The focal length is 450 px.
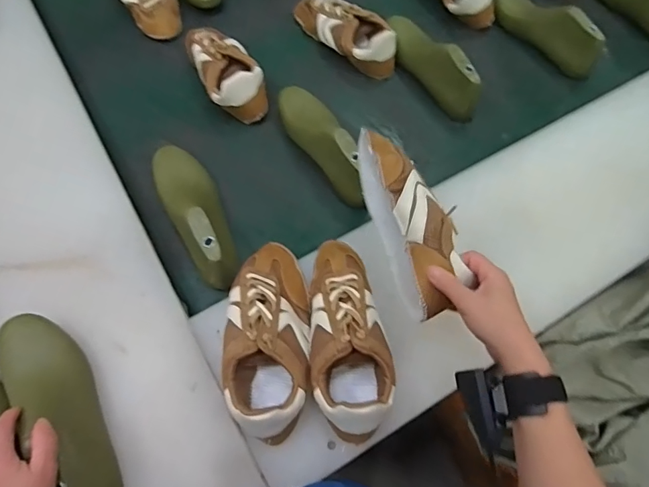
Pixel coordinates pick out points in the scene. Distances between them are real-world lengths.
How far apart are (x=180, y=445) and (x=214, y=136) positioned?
0.48 metres

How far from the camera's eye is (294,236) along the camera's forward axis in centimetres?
67.8

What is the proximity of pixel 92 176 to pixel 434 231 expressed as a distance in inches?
20.62

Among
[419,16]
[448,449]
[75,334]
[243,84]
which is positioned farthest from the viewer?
[448,449]

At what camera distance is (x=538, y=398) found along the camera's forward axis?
37.7 cm

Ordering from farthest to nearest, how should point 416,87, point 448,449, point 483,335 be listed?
1. point 448,449
2. point 416,87
3. point 483,335

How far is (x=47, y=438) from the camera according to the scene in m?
0.42

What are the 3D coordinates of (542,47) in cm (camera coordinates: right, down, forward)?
(40.7, -36.6, 84.0)

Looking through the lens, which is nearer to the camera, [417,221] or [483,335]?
[483,335]

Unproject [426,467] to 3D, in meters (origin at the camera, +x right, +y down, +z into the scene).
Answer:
(0.269, 0.594, 1.192)

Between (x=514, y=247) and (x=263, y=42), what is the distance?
589mm

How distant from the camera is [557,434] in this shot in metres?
0.36

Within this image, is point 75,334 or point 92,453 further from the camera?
point 75,334

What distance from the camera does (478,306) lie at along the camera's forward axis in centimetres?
42.4

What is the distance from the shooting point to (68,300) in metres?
0.58

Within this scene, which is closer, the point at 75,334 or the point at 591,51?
the point at 75,334

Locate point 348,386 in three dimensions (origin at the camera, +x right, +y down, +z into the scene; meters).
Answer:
(0.028, 0.171, 0.539)

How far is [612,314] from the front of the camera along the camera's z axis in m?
0.62

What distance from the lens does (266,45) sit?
84.9 cm

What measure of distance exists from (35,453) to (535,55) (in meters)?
0.98

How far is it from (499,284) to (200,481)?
38.8cm

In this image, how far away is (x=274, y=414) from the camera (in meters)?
0.46

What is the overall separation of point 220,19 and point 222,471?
79.4 centimetres
